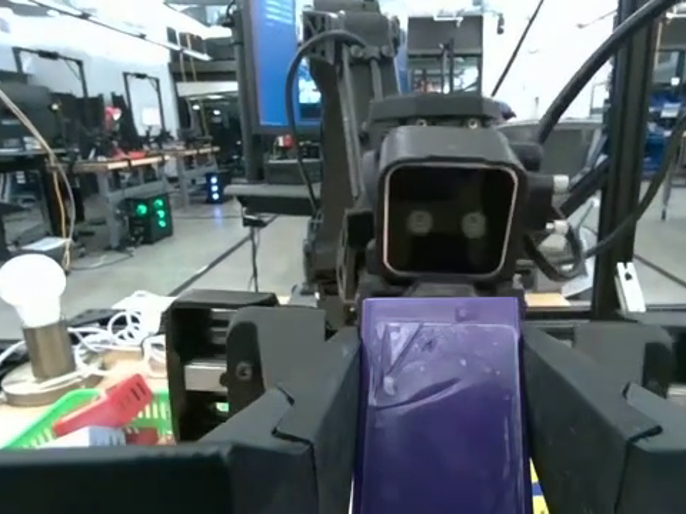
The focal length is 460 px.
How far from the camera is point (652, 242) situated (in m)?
3.716

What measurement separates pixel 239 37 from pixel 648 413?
106.2 cm

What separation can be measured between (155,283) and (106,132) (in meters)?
1.946

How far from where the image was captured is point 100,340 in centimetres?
60.8

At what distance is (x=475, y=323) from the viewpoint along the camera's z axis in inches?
3.66

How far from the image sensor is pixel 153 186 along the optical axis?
188.24 inches

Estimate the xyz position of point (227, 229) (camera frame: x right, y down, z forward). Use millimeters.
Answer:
(-1174, -287, 4940)

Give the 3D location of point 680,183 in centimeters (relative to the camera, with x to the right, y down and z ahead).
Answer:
(406.2, -88.9, 515.0)

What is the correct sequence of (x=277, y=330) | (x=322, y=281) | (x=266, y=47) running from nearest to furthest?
(x=277, y=330) → (x=322, y=281) → (x=266, y=47)

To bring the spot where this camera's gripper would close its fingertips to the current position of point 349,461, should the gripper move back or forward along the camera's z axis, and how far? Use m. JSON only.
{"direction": "back", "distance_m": 0.026}

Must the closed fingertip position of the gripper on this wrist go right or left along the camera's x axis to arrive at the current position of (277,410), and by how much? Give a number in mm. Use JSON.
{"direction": "left", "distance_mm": 31}

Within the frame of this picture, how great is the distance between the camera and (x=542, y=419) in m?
0.079

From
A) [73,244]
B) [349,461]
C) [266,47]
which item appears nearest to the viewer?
[349,461]

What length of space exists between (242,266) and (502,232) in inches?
143.38

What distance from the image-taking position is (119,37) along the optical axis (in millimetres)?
4911

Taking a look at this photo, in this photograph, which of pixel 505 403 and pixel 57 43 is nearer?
pixel 505 403

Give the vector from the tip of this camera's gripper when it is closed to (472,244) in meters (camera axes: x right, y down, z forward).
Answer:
(0.023, -0.024, 0.047)

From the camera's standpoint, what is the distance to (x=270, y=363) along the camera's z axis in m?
0.143

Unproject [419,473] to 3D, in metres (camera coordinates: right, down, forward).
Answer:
(0.014, 0.041, 0.085)

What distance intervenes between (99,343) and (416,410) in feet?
1.998

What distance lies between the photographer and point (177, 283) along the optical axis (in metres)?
3.390

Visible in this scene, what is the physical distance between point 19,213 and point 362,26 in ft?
15.900

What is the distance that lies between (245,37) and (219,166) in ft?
15.541

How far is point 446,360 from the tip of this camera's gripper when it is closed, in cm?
1.7

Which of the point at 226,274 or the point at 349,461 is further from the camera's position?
the point at 226,274

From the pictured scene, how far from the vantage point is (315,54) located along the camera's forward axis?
1.277ft

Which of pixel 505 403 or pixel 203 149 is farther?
pixel 203 149
